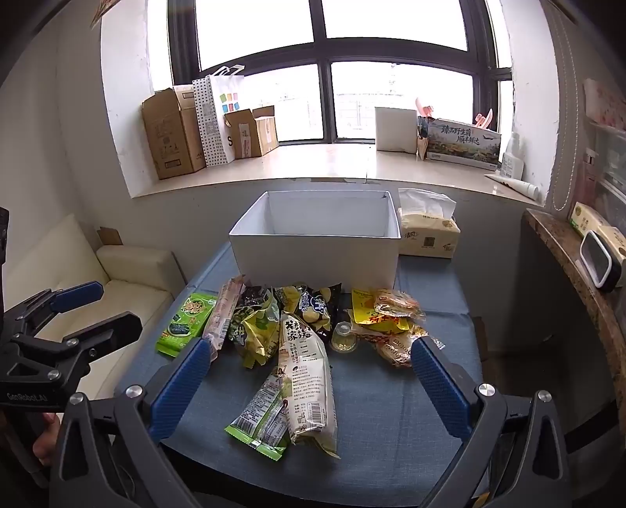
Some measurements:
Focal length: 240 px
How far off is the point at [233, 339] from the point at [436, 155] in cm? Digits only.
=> 84.6
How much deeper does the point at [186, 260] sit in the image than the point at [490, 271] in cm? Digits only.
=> 31.1
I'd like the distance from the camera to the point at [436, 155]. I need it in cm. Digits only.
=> 69.7
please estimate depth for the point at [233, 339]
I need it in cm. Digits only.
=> 33.2
